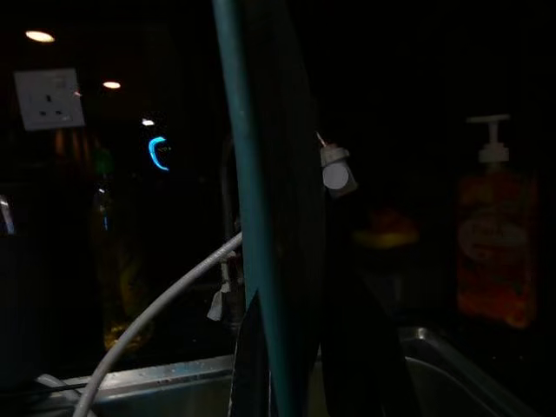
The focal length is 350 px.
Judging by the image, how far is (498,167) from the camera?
0.446 metres

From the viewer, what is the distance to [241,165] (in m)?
0.062

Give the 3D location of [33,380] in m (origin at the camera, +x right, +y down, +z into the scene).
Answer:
(-0.300, 0.223, 0.434)

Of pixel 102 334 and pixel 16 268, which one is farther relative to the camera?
pixel 102 334

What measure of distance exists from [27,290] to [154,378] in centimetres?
19.0

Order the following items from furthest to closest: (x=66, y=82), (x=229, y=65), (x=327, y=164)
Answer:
(x=66, y=82), (x=327, y=164), (x=229, y=65)

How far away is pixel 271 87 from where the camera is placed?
0.226 feet

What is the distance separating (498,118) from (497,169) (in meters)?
0.066

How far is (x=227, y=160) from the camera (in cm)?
48.9

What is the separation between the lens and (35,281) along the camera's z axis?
432 mm

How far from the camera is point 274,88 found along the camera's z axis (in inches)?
2.79

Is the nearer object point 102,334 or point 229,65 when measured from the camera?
point 229,65

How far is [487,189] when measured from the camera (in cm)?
44.3

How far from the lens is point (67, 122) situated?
517 millimetres

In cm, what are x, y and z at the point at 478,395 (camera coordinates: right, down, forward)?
(21.8, 21.1, 37.7)

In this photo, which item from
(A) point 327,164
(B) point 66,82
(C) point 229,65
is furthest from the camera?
(B) point 66,82

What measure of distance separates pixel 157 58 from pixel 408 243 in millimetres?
461

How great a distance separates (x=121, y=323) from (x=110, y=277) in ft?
0.226

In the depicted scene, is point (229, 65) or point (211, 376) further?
point (211, 376)

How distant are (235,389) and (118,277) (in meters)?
0.457

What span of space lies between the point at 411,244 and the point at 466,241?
74 mm

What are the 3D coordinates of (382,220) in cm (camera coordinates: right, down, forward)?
(15.5, 2.9, 51.6)

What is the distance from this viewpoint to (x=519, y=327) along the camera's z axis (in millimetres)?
439
